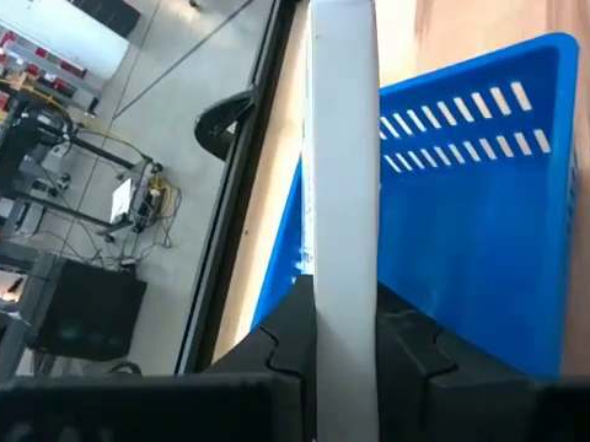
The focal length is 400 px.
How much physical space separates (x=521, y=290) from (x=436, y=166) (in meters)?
0.070

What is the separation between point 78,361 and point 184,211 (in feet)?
3.433

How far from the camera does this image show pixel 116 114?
4.516 m

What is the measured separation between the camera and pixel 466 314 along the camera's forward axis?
16.4 centimetres

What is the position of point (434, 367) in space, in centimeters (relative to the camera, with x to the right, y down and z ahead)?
(2.2, 2.3, 6.1)

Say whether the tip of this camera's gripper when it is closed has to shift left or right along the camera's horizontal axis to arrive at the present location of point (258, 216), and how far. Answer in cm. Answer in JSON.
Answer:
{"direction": "left", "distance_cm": 4.0}

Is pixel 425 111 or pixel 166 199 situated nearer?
pixel 425 111

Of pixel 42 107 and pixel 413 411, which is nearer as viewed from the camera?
pixel 413 411

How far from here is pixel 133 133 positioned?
3818 mm

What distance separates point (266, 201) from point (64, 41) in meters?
6.009

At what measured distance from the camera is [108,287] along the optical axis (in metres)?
2.286

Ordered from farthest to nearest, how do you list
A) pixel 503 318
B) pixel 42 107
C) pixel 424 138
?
pixel 42 107 → pixel 424 138 → pixel 503 318

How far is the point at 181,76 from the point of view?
3.423 metres

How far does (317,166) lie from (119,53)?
6116 millimetres

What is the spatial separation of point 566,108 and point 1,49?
6.623 meters

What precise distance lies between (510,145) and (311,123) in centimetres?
11.3

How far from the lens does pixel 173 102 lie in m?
3.316

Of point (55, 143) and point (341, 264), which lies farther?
point (55, 143)

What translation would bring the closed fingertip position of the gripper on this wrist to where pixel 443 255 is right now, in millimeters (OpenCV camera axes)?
(56, -4, 72)

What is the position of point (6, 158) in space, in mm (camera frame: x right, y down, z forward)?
(-1753, -377, 2432)

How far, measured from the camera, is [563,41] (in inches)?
4.53

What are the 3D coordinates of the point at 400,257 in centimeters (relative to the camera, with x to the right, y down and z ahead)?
(5.2, 1.8, 19.7)

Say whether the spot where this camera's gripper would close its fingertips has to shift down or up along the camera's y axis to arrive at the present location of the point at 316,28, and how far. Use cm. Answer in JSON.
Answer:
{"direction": "up", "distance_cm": 6.1}

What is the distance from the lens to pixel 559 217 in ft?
0.344

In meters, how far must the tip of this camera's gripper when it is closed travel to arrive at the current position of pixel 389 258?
0.098

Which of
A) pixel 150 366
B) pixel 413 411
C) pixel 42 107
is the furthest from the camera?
pixel 42 107

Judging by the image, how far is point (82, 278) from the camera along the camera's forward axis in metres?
2.219
